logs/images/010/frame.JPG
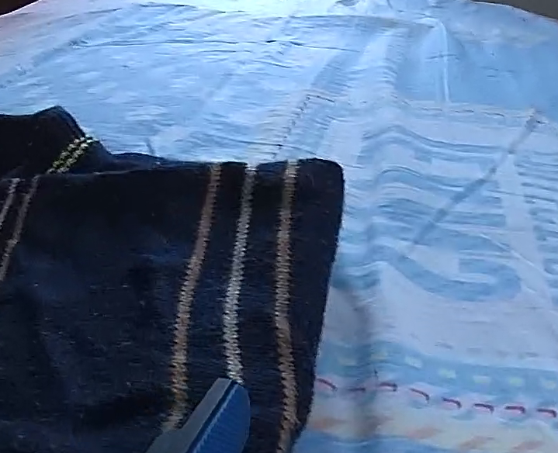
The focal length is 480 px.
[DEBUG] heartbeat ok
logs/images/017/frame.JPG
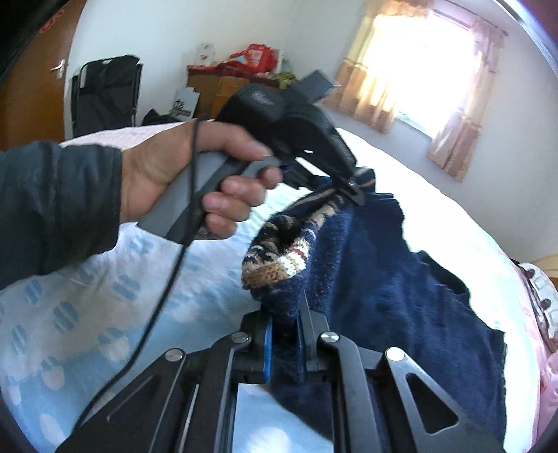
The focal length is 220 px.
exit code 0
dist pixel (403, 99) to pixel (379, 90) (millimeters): 251
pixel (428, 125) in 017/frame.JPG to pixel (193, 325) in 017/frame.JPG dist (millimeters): 2234
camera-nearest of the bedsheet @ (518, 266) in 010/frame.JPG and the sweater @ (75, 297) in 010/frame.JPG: sweater
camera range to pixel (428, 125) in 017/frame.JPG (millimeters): 1421
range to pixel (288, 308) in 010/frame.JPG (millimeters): 168
